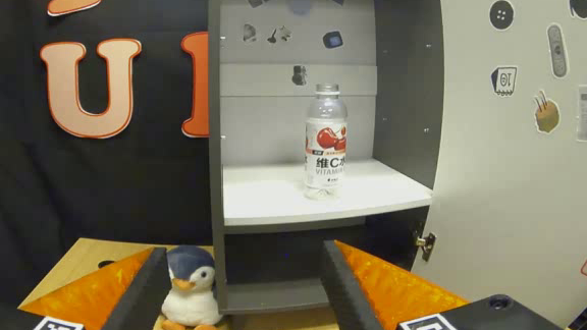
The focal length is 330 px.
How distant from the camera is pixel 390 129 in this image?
700 mm

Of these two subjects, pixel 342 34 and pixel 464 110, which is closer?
pixel 464 110

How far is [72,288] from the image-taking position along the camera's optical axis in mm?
99

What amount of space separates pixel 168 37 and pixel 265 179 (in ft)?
1.775

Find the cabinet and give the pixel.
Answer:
[228, 69]

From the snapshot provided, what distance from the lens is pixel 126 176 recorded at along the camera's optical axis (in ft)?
2.944

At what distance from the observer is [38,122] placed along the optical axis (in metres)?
0.782

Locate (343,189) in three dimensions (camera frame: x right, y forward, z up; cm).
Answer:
(8.9, 57.8, -5.2)

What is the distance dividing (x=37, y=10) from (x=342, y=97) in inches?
37.58

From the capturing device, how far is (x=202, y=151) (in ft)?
3.005

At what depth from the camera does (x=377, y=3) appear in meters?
0.679

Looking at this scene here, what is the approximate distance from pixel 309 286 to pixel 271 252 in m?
0.150

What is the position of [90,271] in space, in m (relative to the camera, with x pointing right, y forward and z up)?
(-0.529, 0.738, -0.364)

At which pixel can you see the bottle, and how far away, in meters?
(326,142), 0.517 meters

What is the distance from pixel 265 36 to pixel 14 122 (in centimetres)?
84.2

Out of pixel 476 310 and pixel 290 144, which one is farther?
pixel 290 144

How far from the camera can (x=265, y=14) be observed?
2.175ft

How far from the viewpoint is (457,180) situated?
463 mm

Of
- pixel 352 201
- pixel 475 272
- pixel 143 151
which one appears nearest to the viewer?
pixel 475 272
